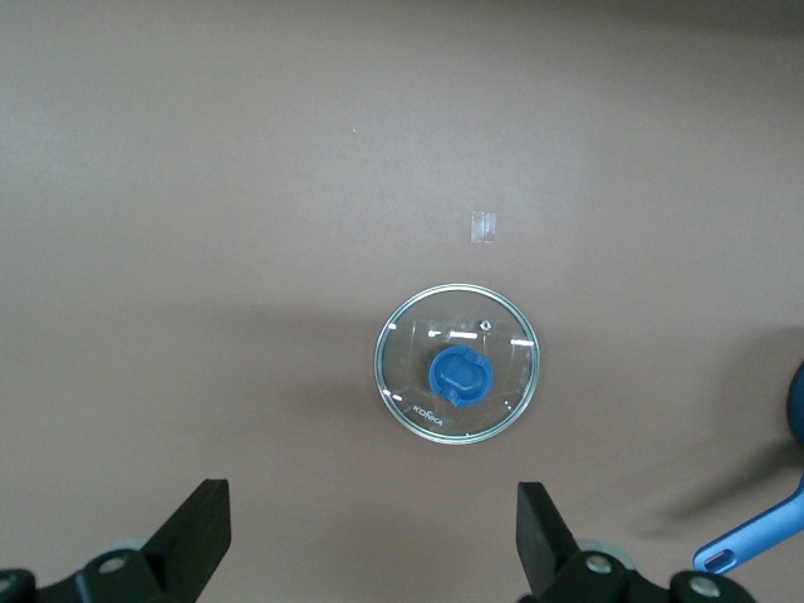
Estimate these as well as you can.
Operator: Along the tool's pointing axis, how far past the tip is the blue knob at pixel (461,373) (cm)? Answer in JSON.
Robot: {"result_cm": 29.5}
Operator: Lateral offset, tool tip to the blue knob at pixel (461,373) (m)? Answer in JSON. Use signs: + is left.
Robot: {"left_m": -0.062}
